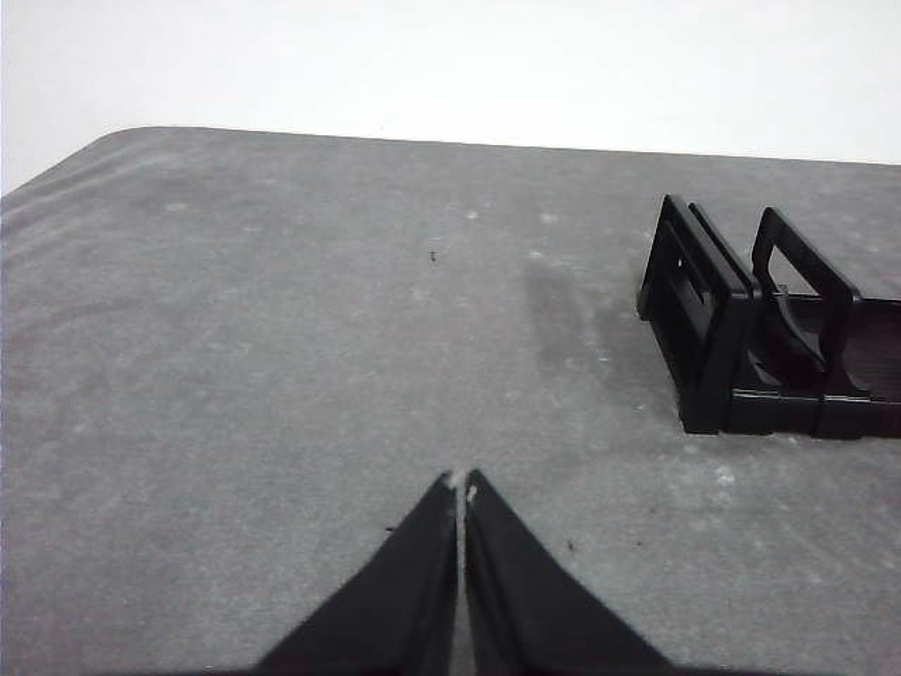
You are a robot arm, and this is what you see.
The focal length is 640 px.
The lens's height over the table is 20.7 cm.
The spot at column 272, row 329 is 0.0 cm above the table.
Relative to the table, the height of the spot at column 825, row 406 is 1.8 cm.
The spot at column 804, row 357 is 2.2 cm above the table.
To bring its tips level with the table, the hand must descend 11.4 cm.
